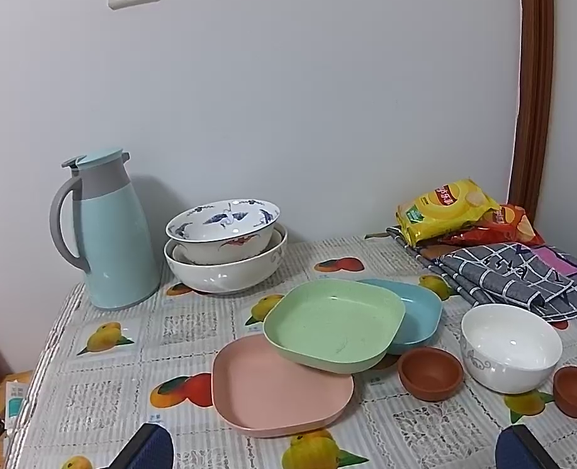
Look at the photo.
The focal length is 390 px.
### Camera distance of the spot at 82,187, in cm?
Depth: 51.3 centimetres.

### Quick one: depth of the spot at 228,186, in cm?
70.3 centimetres or so.

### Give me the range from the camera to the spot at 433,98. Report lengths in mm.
The spot at 433,98 sits about 723 millimetres away.

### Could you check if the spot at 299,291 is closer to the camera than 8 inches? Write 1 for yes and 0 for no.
0

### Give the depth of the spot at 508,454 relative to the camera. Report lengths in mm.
Roughly 84 millimetres from the viewpoint.

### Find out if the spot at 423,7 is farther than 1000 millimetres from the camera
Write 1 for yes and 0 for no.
0

